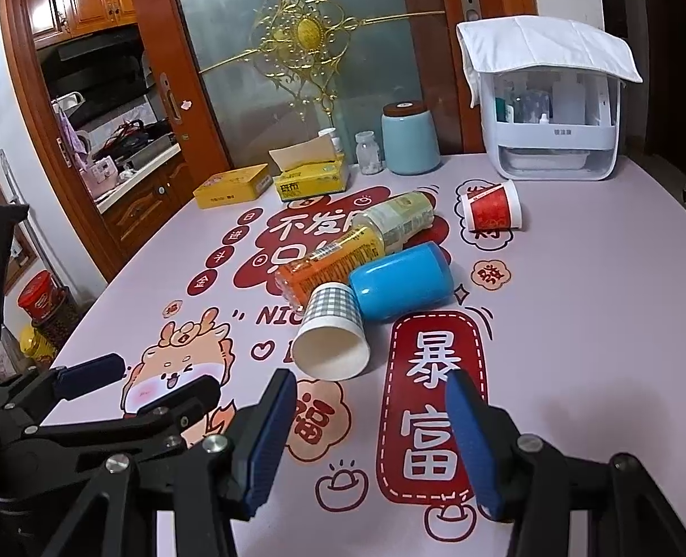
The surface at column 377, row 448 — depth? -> ~26.9 cm.
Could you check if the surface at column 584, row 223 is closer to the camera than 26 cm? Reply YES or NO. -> NO.
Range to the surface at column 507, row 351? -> ~30.8 cm.
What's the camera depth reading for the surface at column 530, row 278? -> ~37.3 cm.
